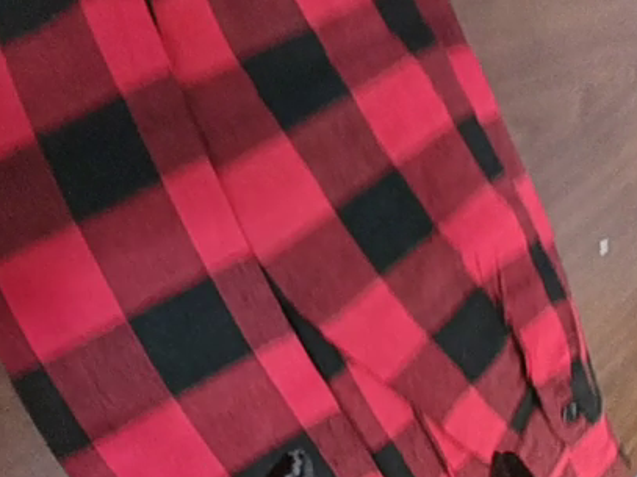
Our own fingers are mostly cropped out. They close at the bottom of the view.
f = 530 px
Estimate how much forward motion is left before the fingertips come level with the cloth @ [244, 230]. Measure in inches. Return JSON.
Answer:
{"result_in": 4.6}
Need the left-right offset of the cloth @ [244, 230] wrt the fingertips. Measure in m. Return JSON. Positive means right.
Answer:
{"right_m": -0.062}
